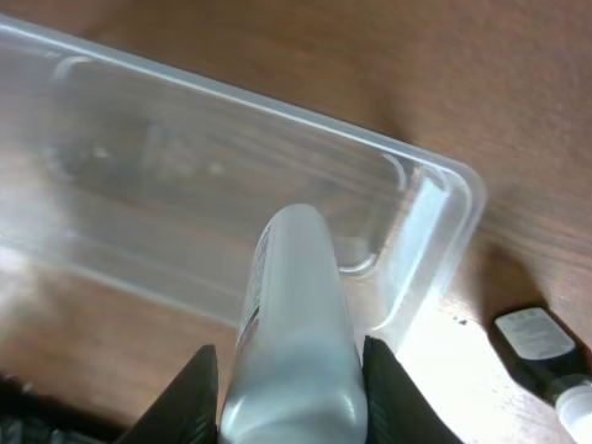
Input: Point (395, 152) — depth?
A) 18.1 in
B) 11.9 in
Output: B) 11.9 in
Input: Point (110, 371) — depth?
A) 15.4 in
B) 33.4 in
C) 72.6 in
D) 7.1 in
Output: A) 15.4 in
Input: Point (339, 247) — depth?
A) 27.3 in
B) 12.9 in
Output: B) 12.9 in
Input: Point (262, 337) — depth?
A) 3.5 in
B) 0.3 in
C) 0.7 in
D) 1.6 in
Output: A) 3.5 in
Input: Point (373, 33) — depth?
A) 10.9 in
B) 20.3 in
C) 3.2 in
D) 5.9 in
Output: A) 10.9 in
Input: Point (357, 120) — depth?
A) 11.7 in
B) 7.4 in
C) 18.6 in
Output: A) 11.7 in
